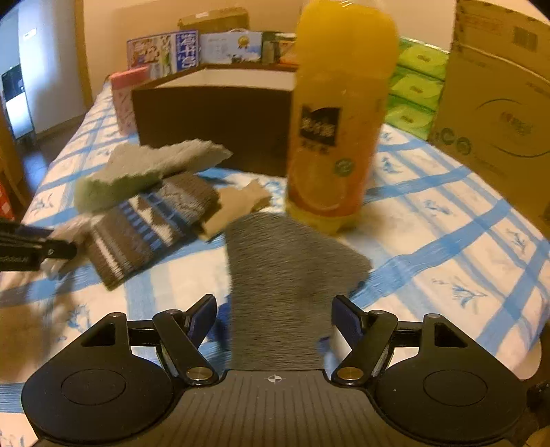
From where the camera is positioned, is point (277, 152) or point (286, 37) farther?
point (286, 37)

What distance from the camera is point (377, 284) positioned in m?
0.22

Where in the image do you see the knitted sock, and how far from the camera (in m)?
(151, 227), 0.229 m

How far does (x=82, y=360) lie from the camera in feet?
0.18

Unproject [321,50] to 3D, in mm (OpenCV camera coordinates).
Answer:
(35, -143, 157)

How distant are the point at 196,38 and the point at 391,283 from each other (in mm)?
1048

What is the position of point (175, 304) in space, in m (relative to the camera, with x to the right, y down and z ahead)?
(-0.081, 0.054, 0.194)

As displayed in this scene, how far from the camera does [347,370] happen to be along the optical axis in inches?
2.51

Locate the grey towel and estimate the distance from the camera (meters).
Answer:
[289,271], 0.147 meters

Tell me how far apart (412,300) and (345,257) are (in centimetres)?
8.3

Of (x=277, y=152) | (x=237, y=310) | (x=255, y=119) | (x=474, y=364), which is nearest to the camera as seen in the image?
(x=474, y=364)

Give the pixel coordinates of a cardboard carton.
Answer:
[498,110]

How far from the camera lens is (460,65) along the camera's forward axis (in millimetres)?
347

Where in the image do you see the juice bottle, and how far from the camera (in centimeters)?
(337, 113), 17.9 centimeters

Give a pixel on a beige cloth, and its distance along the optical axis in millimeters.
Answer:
(237,206), 267 millimeters

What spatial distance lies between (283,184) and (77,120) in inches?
118.15

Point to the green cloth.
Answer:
(144, 168)

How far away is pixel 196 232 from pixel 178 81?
0.33 m

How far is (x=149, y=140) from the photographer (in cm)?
33.4

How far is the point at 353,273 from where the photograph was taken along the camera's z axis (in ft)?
0.64

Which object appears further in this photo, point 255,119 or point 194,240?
point 255,119

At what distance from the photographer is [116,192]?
247mm

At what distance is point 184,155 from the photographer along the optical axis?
0.27 meters
